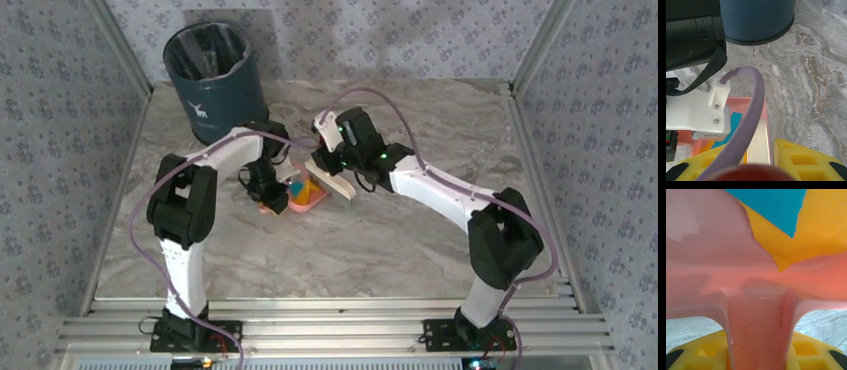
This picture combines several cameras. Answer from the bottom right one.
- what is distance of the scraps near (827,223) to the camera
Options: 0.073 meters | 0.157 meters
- 0.073 meters
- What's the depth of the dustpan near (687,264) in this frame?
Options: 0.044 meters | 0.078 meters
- 0.078 meters
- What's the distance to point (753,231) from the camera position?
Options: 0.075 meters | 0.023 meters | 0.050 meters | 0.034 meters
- 0.075 meters
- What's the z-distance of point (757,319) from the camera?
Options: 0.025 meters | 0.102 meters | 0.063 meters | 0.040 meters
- 0.063 meters
